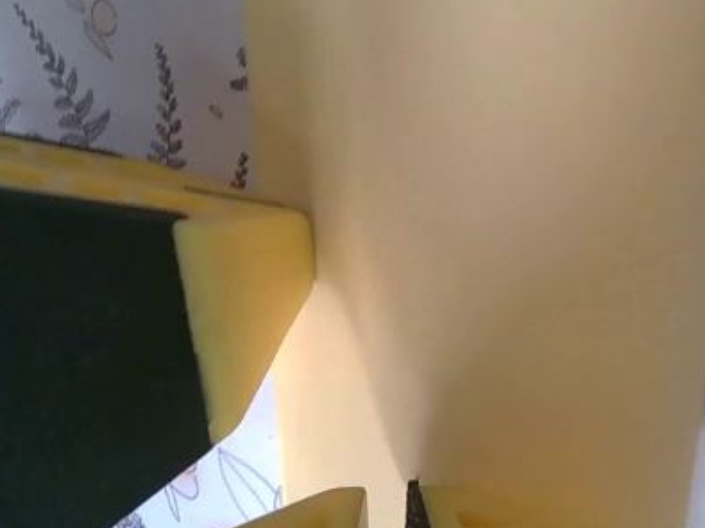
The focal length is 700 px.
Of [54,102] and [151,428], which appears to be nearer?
[151,428]

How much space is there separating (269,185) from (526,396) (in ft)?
0.198

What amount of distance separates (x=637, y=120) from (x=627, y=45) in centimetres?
1.0

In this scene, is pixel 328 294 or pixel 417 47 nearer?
pixel 417 47

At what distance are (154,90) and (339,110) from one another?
0.044m

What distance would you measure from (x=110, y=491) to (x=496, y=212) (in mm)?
70

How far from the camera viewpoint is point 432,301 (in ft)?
0.394

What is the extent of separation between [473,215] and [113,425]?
0.201 feet

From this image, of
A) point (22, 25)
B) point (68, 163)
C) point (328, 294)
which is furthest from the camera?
point (22, 25)

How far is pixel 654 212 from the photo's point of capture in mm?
96

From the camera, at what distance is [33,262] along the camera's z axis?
0.277 feet

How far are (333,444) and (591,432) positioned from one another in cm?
5.3

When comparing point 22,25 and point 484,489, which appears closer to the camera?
point 484,489

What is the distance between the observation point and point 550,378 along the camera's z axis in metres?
0.111

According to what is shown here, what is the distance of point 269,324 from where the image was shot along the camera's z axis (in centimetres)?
11.5

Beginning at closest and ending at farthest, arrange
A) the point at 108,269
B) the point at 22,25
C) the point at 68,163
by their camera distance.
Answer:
the point at 108,269 < the point at 68,163 < the point at 22,25

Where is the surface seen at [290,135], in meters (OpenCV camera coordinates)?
(-0.011, -0.023, 0.127)

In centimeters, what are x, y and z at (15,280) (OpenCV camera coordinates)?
(-4.0, 0.2, 8.4)

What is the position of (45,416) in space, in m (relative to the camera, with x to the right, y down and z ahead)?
(-0.039, 0.019, 0.090)

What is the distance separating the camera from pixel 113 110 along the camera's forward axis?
150 mm

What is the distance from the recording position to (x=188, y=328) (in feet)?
0.322

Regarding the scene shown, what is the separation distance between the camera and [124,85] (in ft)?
0.479

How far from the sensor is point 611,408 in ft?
0.353
